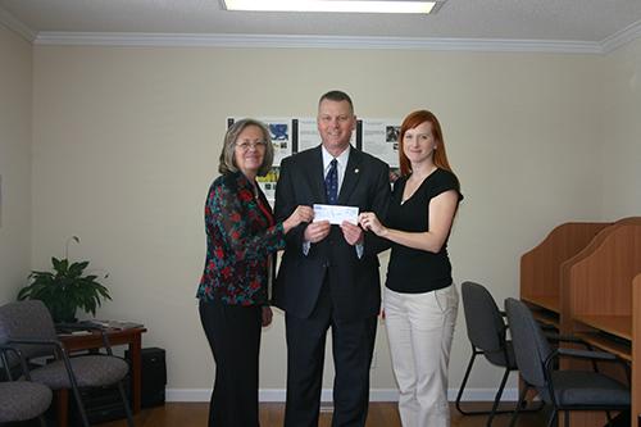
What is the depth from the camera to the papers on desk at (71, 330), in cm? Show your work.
Edge pixels: (55, 329), (90, 329)
Physical size parallel to the image plane ≈ 24.9 cm
Size in the image = 90 - 55 = 35 px
Focal length ≈ 530 px
Distance = focal length * physical size / size in the image = 530 * 24.9 / 35 = 377.1 cm
